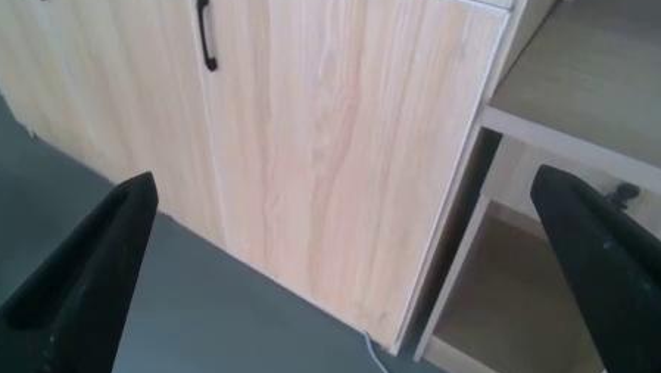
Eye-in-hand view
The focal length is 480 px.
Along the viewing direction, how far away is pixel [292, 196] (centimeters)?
It's roughly 85.1 centimetres from the lens.

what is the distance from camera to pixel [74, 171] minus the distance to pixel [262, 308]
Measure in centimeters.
21.9 centimetres behind.

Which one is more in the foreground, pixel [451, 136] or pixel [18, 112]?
I'd say pixel [451, 136].

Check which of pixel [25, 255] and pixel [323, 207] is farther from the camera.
That would be pixel [25, 255].

